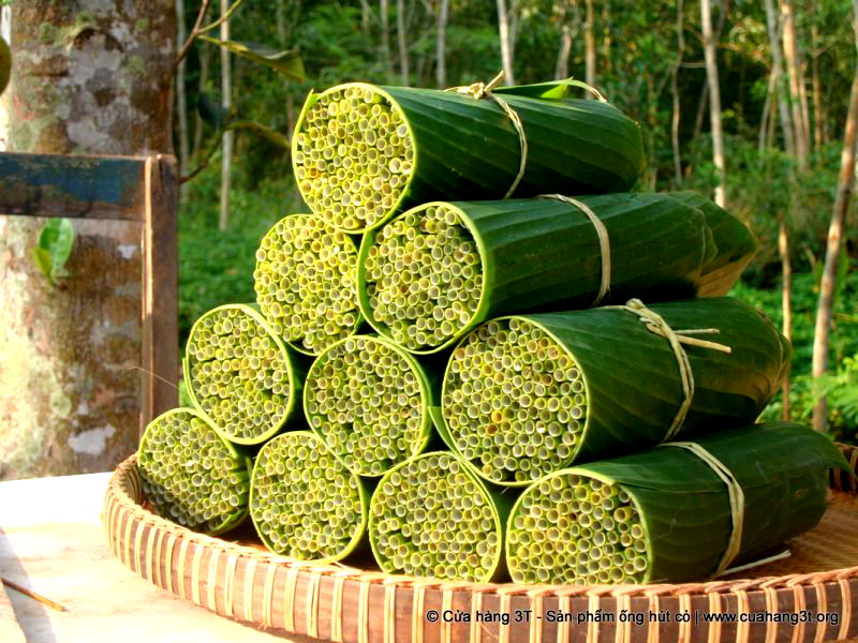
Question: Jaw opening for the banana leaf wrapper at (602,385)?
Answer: 64 millimetres

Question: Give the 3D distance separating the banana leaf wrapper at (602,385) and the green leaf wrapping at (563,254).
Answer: 74 millimetres

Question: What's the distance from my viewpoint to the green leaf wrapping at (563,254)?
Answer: 729 millimetres

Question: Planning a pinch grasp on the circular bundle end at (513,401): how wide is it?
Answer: 72 millimetres

